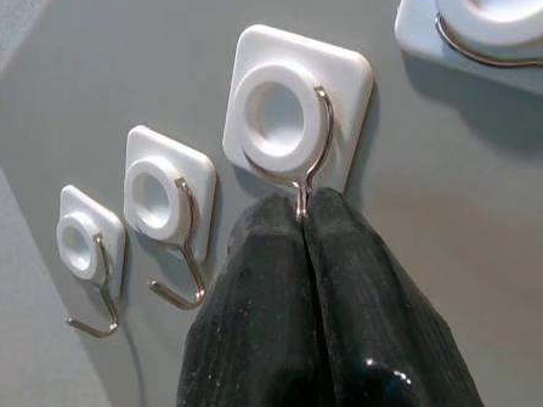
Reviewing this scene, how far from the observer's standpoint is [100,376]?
0.244 metres

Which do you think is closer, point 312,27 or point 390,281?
point 390,281

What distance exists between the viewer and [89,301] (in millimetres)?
227

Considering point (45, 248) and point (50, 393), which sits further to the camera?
point (50, 393)

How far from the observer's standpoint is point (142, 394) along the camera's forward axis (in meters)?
0.219

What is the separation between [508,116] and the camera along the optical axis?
9.8cm

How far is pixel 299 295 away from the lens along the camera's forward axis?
66 mm

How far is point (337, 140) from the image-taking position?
0.392 ft

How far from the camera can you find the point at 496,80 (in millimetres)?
96

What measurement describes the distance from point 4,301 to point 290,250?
288mm

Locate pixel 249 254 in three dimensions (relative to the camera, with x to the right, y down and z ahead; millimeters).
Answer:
(-3, 7, 73)

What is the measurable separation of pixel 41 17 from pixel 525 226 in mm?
183

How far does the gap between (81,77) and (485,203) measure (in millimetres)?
146

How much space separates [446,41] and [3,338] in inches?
12.94

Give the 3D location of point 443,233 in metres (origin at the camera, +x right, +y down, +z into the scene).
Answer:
(0.039, 0.007, 0.114)

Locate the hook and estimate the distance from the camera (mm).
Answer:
(297,108), 121 mm

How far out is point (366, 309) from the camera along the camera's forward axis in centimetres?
6.4

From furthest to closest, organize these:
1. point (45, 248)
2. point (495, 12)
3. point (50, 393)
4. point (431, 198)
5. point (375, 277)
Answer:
point (50, 393) → point (45, 248) → point (431, 198) → point (495, 12) → point (375, 277)
